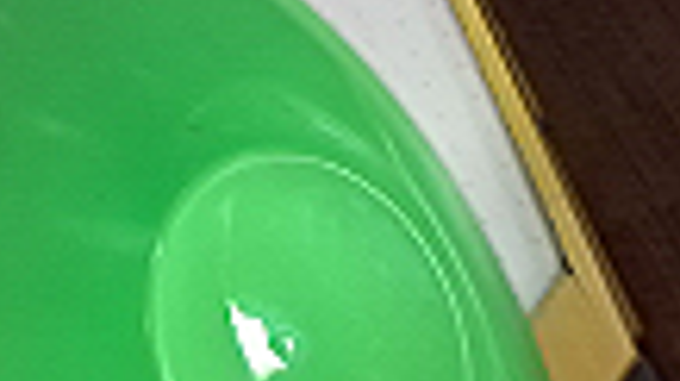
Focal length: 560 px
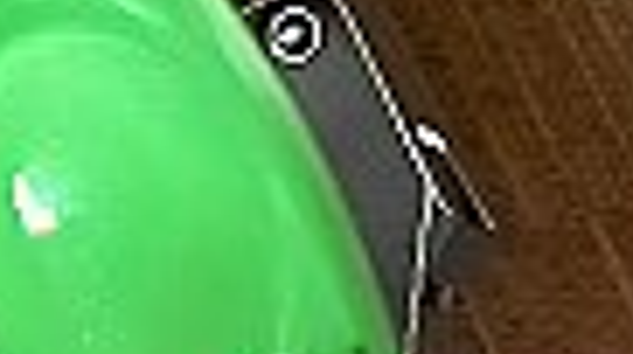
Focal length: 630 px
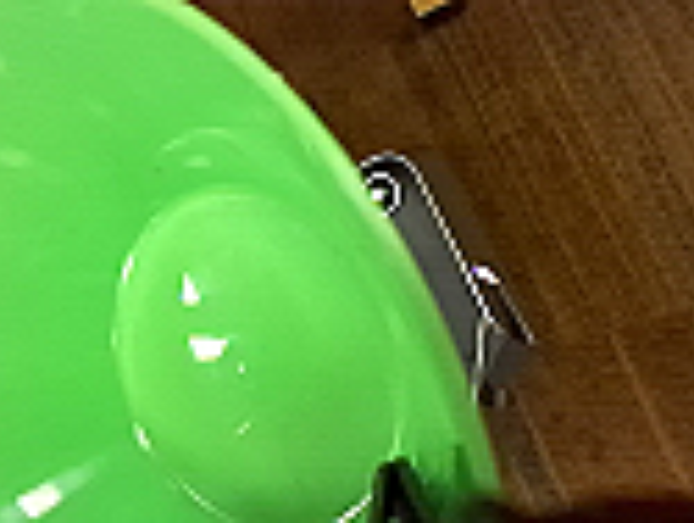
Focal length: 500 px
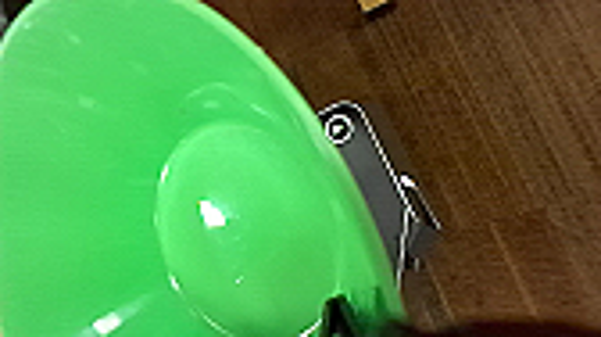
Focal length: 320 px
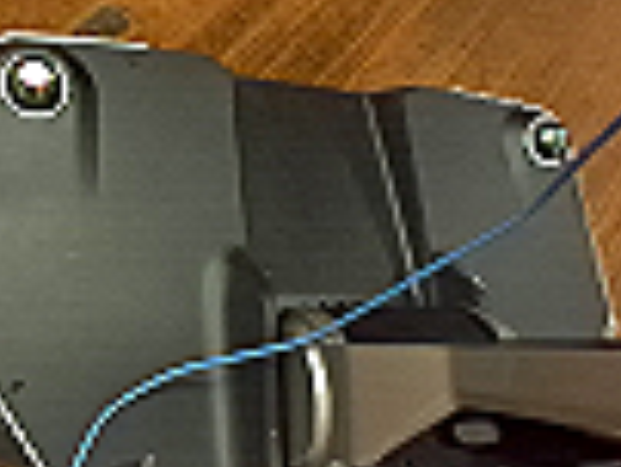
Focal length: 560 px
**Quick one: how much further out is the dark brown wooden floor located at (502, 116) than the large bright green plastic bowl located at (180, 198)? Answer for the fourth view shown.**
Around 0.589 m

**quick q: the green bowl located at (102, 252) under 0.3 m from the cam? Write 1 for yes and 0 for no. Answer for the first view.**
1

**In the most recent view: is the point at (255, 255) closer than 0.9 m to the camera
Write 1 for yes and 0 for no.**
1

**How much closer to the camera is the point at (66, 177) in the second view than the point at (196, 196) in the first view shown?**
0.026 m

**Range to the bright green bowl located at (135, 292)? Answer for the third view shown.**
Around 0.186 m

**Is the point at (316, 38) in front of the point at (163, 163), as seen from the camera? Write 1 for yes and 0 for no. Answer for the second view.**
0

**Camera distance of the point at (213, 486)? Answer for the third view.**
Around 0.180 m

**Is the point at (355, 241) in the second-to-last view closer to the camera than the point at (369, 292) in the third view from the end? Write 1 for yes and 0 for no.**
1

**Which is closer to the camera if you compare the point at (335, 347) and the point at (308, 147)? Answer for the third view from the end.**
The point at (308, 147)

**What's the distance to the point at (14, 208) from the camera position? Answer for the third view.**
Around 0.165 m

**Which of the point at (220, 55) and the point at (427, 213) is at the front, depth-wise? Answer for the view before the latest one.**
The point at (220, 55)

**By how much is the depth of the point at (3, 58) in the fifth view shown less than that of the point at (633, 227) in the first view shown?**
0.427 m

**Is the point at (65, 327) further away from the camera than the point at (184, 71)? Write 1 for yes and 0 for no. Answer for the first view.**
1

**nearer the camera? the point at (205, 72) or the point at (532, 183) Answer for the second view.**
The point at (205, 72)

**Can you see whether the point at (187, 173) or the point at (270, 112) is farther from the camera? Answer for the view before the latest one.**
The point at (187, 173)

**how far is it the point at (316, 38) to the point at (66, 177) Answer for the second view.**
Around 0.476 m

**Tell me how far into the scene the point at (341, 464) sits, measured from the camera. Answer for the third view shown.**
Around 0.165 m

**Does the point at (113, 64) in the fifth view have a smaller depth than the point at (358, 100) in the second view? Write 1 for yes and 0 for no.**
1

